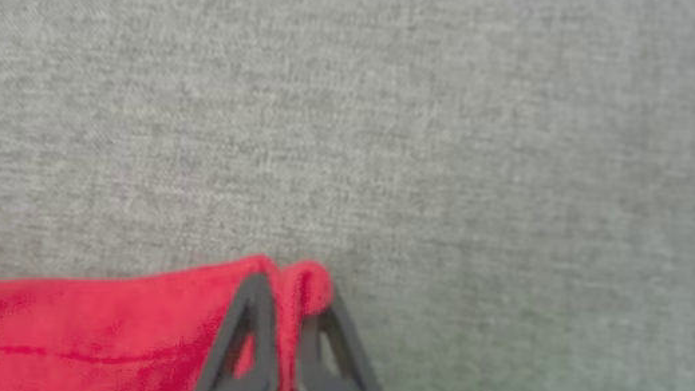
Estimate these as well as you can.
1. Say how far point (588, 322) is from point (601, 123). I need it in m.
Around 0.038 metres, point to point.
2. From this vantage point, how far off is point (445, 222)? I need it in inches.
The camera is 4.8 inches from point (445, 222).
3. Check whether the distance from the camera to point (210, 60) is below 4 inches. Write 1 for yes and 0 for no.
0
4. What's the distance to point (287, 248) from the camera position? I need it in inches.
I'd estimate 4.7 inches.
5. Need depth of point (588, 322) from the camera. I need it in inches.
It's about 4.7 inches away.
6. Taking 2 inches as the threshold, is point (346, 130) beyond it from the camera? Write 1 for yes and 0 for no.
1
